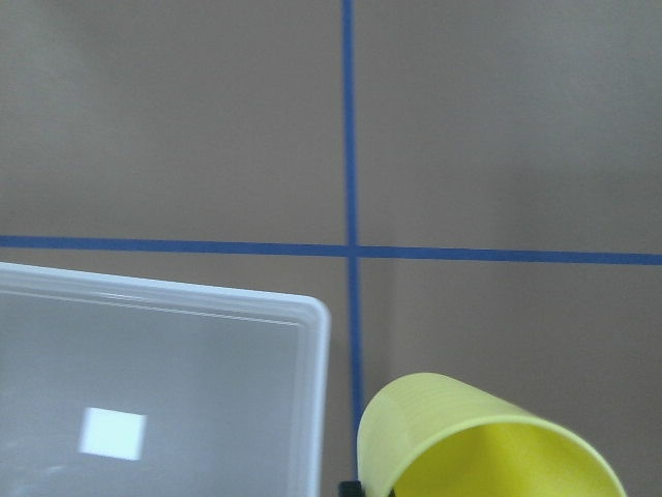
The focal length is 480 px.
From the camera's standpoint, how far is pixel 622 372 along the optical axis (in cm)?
41.5

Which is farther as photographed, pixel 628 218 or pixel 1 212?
pixel 628 218

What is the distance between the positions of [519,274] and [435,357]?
0.105 meters

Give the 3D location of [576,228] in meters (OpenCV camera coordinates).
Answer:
(0.222, -0.021, 0.435)

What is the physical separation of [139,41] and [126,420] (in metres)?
0.334

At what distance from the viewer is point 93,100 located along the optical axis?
1.412 ft

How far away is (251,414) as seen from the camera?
0.393m

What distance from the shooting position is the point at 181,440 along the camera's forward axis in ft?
1.270

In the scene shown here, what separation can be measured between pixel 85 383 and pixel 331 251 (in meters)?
0.229

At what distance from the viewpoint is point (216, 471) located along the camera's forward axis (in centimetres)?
38.5

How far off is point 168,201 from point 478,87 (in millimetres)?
303

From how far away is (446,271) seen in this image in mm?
422

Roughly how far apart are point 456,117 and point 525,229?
0.395 feet

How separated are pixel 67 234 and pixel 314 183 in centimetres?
21.6

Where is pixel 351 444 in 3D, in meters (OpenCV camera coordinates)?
(0.016, 0.158, 0.394)

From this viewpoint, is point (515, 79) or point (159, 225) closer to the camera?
point (159, 225)

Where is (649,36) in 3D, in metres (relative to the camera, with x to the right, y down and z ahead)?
(0.314, -0.212, 0.472)

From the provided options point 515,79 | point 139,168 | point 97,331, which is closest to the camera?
point 97,331

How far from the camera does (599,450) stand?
0.403 meters

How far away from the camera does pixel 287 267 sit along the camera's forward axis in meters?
0.416

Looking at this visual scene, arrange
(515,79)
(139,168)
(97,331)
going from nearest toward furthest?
(97,331) < (139,168) < (515,79)

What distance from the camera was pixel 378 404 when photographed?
211 mm

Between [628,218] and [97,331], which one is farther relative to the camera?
[628,218]
